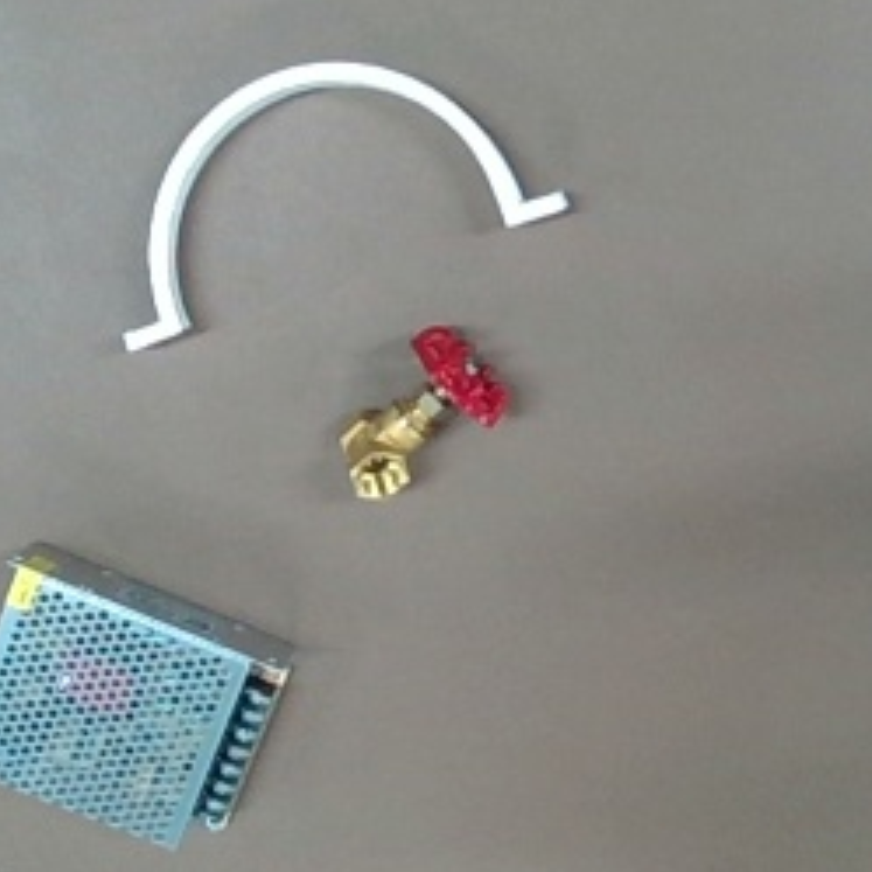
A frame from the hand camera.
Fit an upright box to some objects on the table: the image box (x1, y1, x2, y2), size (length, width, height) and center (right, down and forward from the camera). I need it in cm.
1. white curved handle: [123, 63, 571, 350], [19.8, 9.3, 2.1], [-5.2, -11.1, 59.2] cm
2. brass valve: [340, 326, 508, 501], [7.7, 4.4, 4.4], [-1.0, -0.9, 59.3] cm

